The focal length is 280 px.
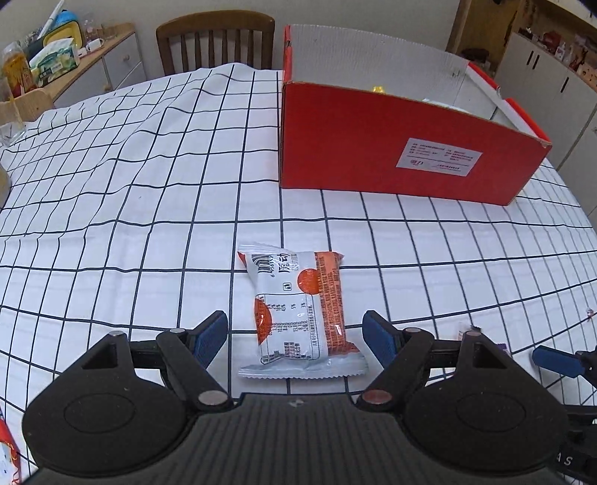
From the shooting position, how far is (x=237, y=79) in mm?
372

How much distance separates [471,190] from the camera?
245 millimetres

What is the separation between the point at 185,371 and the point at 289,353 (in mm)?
83

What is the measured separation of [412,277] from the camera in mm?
209

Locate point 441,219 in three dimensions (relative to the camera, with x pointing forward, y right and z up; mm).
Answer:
(245, 142, 28)

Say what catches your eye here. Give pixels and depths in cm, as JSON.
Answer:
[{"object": "white-and-orange snack packet", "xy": [299, 317], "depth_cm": 15.8}, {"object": "grid tablecloth", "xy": [131, 224], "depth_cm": 21.9}]

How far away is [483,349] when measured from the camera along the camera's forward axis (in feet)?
0.24

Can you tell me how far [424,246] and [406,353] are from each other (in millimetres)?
169

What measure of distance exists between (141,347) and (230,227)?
15.1 centimetres

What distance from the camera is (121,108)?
331mm

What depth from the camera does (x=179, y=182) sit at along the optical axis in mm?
249

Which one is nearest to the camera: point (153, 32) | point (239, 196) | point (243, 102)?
point (239, 196)

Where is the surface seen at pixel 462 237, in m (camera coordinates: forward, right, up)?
(0.235, 0.161, 0.011)

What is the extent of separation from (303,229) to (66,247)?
228 millimetres

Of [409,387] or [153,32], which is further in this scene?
[153,32]

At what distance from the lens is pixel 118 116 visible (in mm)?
320

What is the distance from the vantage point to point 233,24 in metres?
0.70

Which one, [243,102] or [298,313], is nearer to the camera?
[298,313]
